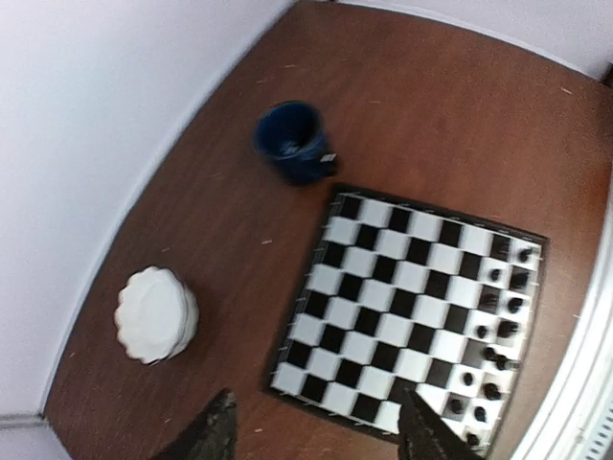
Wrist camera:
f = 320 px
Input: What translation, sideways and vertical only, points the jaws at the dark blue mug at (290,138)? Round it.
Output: left by 4 centimetres / up by 3 centimetres
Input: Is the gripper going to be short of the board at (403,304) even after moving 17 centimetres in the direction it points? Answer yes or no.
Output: yes
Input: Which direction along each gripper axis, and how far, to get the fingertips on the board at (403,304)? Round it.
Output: right by 10 centimetres / down by 12 centimetres / forward by 23 centimetres
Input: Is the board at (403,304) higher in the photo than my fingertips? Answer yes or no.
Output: yes
